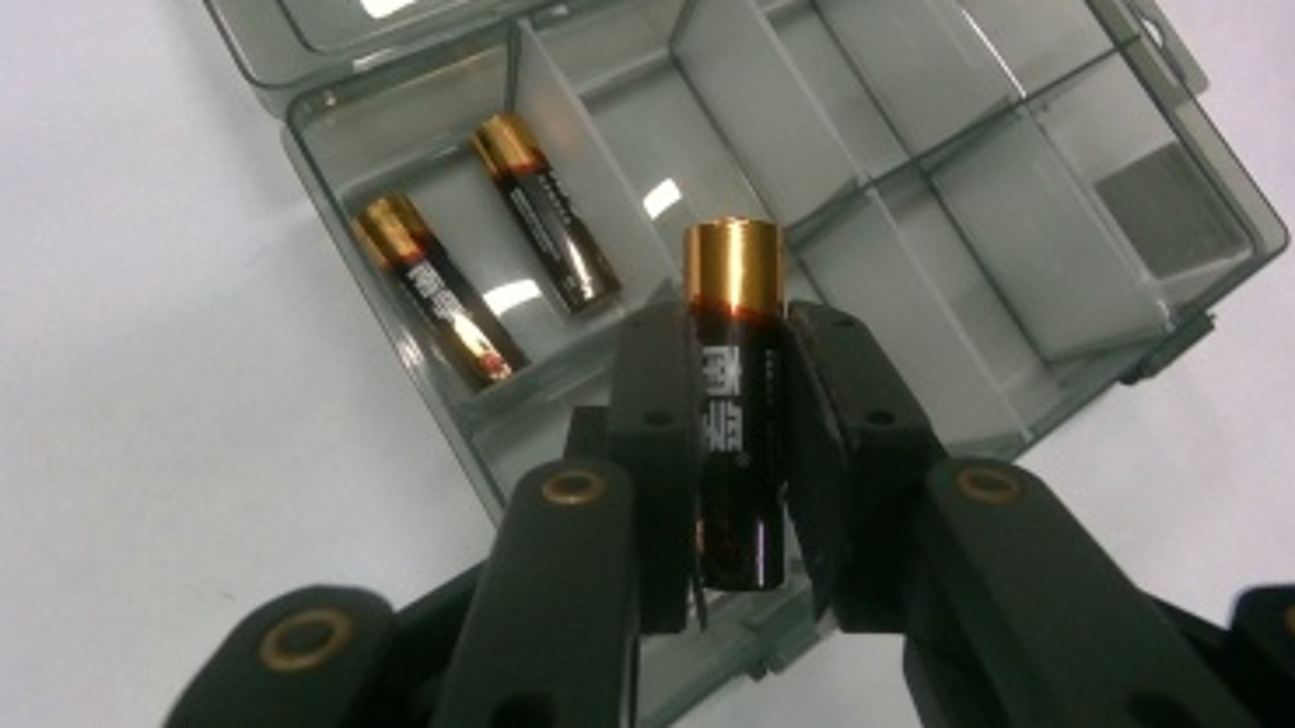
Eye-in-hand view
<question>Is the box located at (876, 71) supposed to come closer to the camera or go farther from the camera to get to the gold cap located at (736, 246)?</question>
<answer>Closer</answer>
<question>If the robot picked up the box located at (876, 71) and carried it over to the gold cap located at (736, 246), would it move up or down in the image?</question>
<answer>Down</answer>
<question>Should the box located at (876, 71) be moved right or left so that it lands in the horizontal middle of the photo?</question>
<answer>Left</answer>
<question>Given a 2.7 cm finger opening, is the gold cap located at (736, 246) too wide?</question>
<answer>No</answer>
